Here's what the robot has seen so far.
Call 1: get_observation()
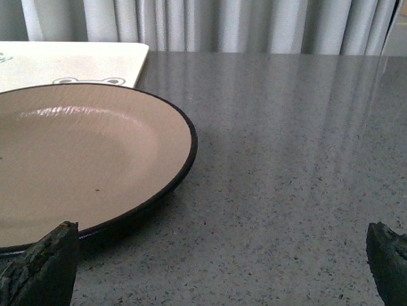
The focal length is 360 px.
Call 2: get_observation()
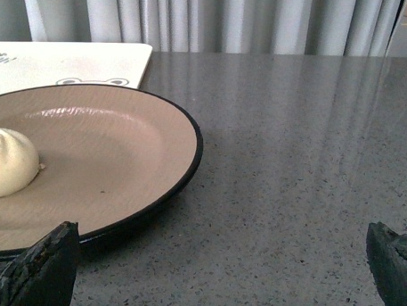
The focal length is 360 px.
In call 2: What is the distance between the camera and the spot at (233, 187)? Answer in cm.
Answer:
29.7 cm
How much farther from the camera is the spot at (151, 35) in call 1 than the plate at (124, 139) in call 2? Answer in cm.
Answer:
34.2 cm
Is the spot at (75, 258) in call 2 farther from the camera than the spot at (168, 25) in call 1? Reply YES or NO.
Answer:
NO
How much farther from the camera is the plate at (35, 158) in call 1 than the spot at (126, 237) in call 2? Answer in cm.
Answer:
5.2 cm
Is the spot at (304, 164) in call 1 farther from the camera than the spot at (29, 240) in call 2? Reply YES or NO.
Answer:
YES
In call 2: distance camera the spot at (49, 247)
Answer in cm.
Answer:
8.2 cm
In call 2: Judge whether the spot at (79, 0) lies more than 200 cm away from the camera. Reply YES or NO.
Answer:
NO
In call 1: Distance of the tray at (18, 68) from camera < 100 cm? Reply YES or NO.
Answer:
YES
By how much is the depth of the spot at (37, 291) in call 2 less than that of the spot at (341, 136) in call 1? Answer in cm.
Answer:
31.3 cm
